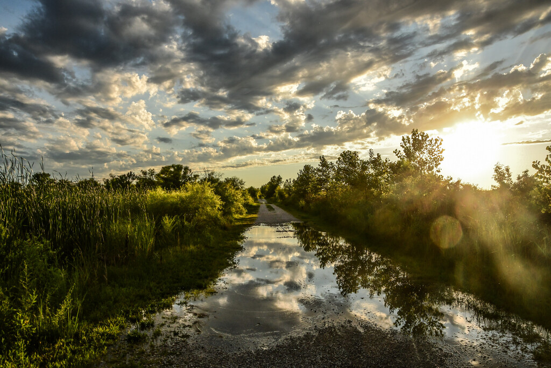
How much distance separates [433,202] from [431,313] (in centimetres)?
797

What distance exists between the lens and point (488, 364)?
4551 mm

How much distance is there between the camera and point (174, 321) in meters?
6.09

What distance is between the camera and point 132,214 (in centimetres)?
1432

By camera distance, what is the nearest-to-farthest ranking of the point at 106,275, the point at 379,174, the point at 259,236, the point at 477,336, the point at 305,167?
the point at 477,336
the point at 106,275
the point at 259,236
the point at 379,174
the point at 305,167

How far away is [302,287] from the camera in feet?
27.3

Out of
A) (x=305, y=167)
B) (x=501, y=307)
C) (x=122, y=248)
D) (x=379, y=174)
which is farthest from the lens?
(x=305, y=167)

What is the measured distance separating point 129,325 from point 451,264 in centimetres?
958

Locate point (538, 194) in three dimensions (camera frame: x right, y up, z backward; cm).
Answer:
(813, -32, -912)

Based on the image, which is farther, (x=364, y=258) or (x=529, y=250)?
(x=364, y=258)

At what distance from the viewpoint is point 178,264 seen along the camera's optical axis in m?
10.3

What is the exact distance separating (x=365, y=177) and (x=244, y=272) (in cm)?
1723

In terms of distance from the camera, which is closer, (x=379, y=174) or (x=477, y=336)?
(x=477, y=336)

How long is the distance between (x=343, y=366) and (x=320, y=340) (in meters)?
0.84

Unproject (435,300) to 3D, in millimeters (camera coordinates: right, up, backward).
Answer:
(3881, -2827, -7188)

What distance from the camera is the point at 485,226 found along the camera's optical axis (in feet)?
33.0

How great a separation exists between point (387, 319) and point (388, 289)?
79.2 inches

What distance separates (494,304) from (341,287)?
3.54 m

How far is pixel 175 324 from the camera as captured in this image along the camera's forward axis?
19.6 ft

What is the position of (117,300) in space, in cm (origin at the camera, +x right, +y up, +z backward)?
(-376, -278, -703)

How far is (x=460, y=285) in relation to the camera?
321 inches

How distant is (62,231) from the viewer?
959 cm

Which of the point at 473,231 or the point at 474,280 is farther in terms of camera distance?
the point at 473,231
